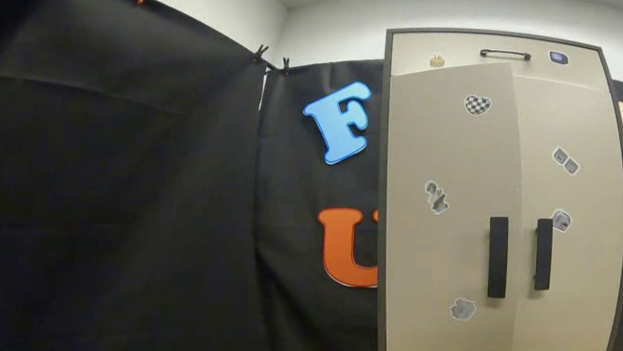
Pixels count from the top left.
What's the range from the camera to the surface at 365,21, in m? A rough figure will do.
The camera is 1.59 m from the surface at 365,21.
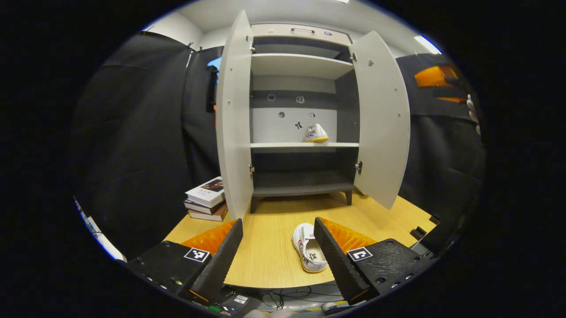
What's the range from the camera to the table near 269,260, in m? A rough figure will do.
The camera is 0.31 m from the table near 269,260.
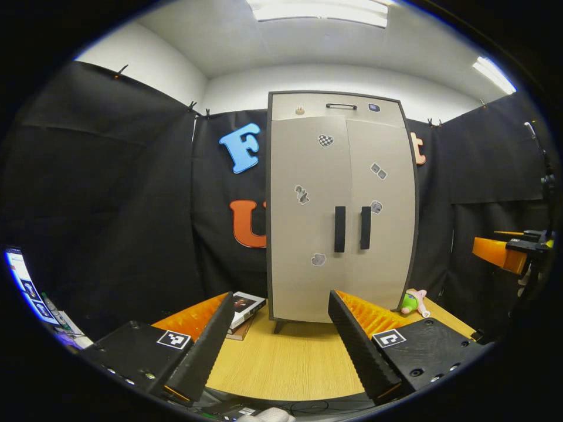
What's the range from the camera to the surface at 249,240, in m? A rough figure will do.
The camera is 1.06 m from the surface at 249,240.
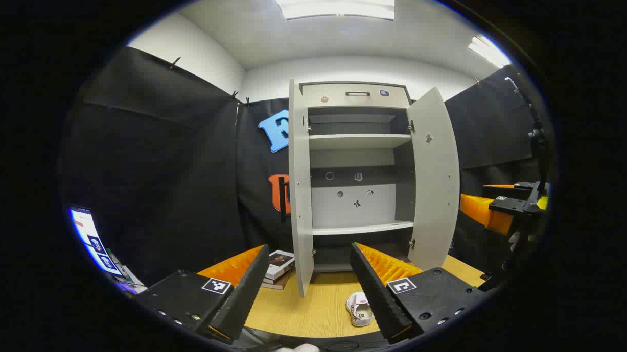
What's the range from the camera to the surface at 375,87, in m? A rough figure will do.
The camera is 0.67 m from the surface at 375,87.
